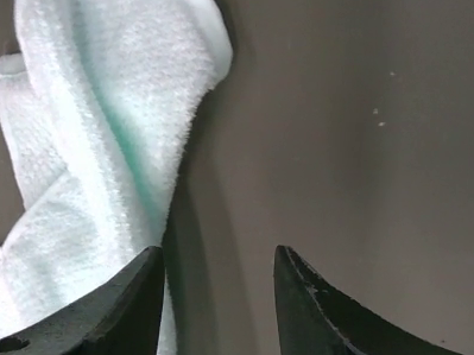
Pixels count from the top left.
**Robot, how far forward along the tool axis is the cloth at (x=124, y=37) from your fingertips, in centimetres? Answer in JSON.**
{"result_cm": 10}

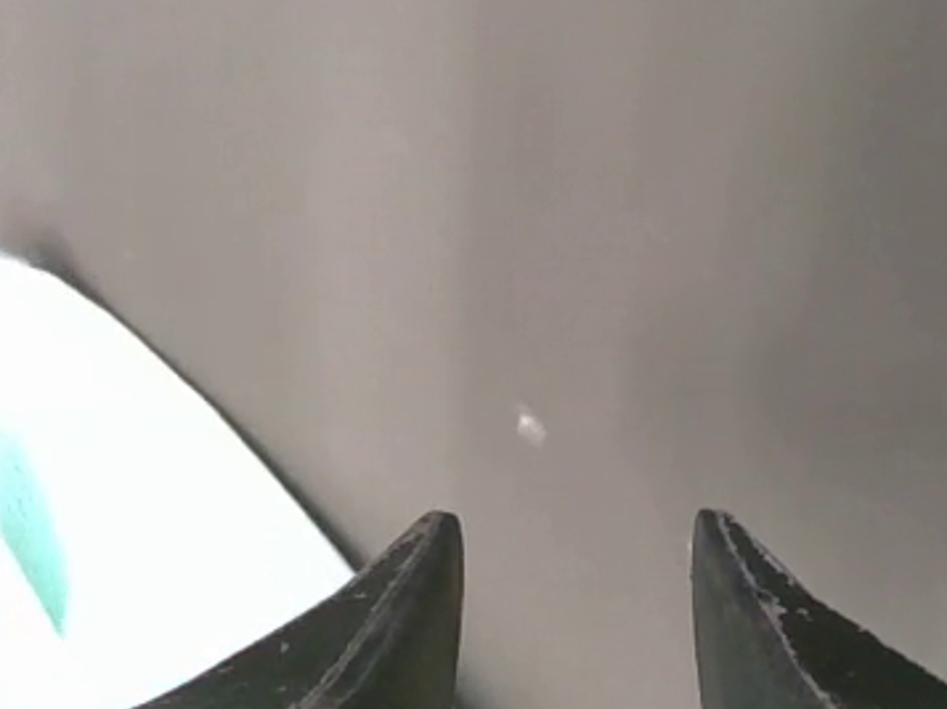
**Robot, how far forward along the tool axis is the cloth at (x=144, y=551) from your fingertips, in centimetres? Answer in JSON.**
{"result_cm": 5}

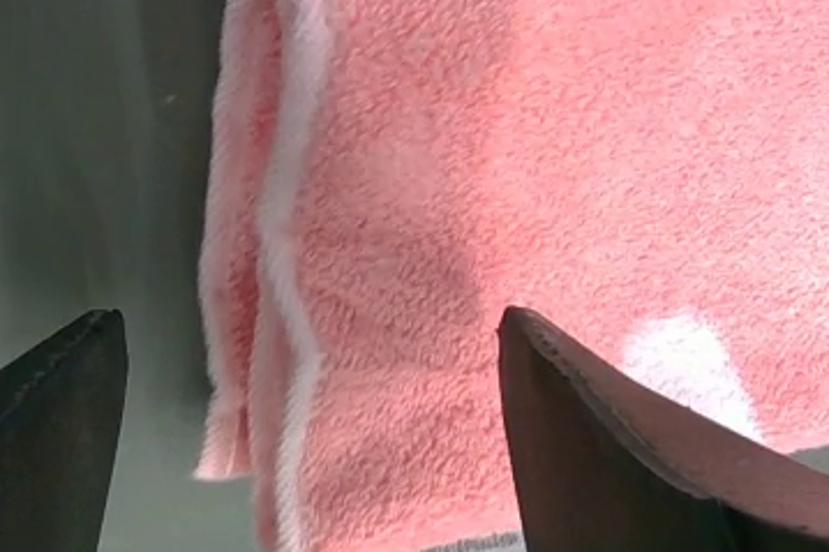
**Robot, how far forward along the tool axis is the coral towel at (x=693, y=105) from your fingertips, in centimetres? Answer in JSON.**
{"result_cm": 3}

